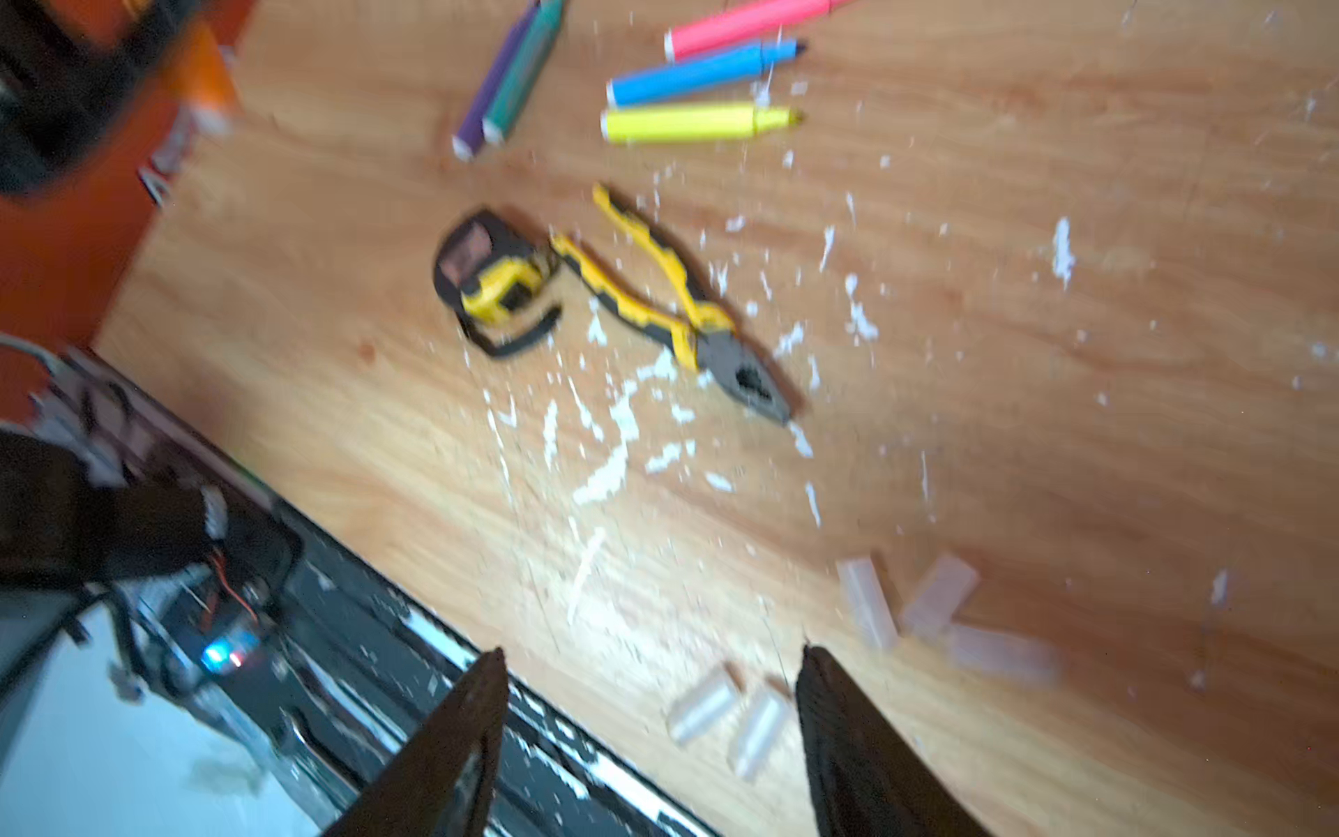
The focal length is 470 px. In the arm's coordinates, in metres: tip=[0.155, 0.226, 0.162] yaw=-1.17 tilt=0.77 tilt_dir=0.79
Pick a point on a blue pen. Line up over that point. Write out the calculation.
Blue pen: at (732, 65)
Spot straight below the gripper: (752, 582)
Error right in the picture ≈ 0.006 m, ignoring height (the point only appears left of the landing spot because of the viewpoint)
Error up in the picture ≈ 0.275 m
Picture right, in the arm's axes = (cos(yaw), sin(yaw)) = (cos(-1.17), sin(-1.17)) = (0.390, -0.921)
Picture up, in the arm's axes = (-sin(yaw), cos(yaw)) = (0.921, 0.390)
Move = error right × picture right + error up × picture up = 0.006 × (0.390, -0.921) + 0.275 × (0.921, 0.390) = (0.256, 0.102) m
Goal = tip + move = (0.155, 0.226) + (0.256, 0.102) = (0.411, 0.328) m
Distance to move = √(0.256² + 0.102²) = 0.276 m
Already lined up (within 0.02 m)? 0.276 ≥ 0.02, so no
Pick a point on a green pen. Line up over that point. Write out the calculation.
Green pen: at (523, 71)
Spot straight below the gripper: (752, 582)
Error right in the picture ≈ -0.140 m
Error up in the picture ≈ 0.320 m
Picture right, in the arm's axes = (cos(yaw), sin(yaw)) = (cos(-1.17), sin(-1.17)) = (0.390, -0.921)
Picture up, in the arm's axes = (-sin(yaw), cos(yaw)) = (0.921, 0.390)
Move = error right × picture right + error up × picture up = -0.140 × (0.390, -0.921) + 0.320 × (0.921, 0.390) = (0.240, 0.254) m
Goal = tip + move = (0.155, 0.226) + (0.240, 0.254) = (0.395, 0.480) m
Distance to move = √(0.240² + 0.254²) = 0.349 m
Already lined up (within 0.02 m)? 0.349 ≥ 0.02, so no
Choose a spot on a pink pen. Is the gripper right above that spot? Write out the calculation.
Pink pen: at (685, 42)
Spot straight below the gripper: (752, 582)
Error right in the picture ≈ -0.022 m
Error up in the picture ≈ 0.299 m
Picture right, in the arm's axes = (cos(yaw), sin(yaw)) = (cos(-1.17), sin(-1.17)) = (0.390, -0.921)
Picture up, in the arm's axes = (-sin(yaw), cos(yaw)) = (0.921, 0.390)
Move = error right × picture right + error up × picture up = -0.022 × (0.390, -0.921) + 0.299 × (0.921, 0.390) = (0.267, 0.137) m
Goal = tip + move = (0.155, 0.226) + (0.267, 0.137) = (0.422, 0.363) m
Distance to move = √(0.267² + 0.137²) = 0.300 m
Lined up (within 0.02 m)? 0.300 ≥ 0.02, so no
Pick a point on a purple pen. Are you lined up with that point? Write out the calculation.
Purple pen: at (467, 141)
Spot straight below the gripper: (752, 582)
Error right in the picture ≈ -0.184 m
Error up in the picture ≈ 0.277 m
Picture right, in the arm's axes = (cos(yaw), sin(yaw)) = (cos(-1.17), sin(-1.17)) = (0.390, -0.921)
Picture up, in the arm's axes = (-sin(yaw), cos(yaw)) = (0.921, 0.390)
Move = error right × picture right + error up × picture up = -0.184 × (0.390, -0.921) + 0.277 × (0.921, 0.390) = (0.183, 0.277) m
Goal = tip + move = (0.155, 0.226) + (0.183, 0.277) = (0.338, 0.503) m
Distance to move = √(0.183² + 0.277²) = 0.332 m
Lined up (within 0.02 m)? 0.332 ≥ 0.02, so no
